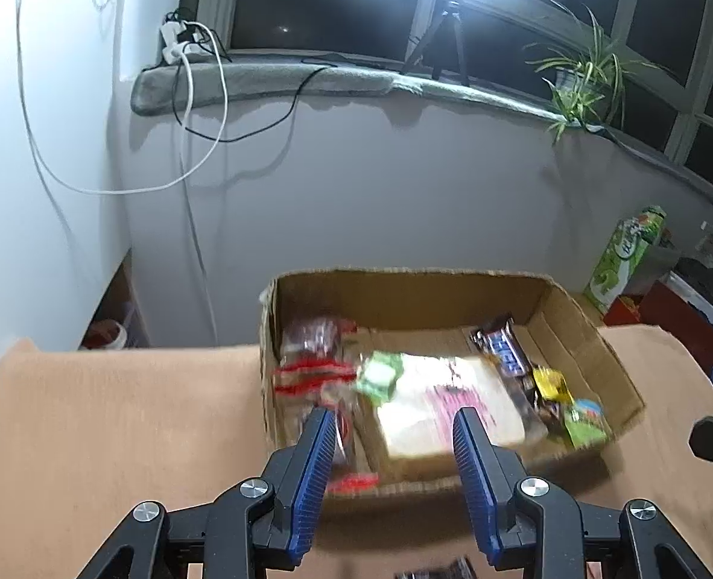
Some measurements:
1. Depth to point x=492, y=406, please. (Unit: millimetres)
About 225 millimetres.
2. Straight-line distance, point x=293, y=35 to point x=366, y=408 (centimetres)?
Roughly 132.4 centimetres in a straight line.
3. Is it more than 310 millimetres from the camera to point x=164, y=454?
no
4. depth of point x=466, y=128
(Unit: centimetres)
It's about 60.0 centimetres away.
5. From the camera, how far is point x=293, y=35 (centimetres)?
The depth is 107.9 centimetres.
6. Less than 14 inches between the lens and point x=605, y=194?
no
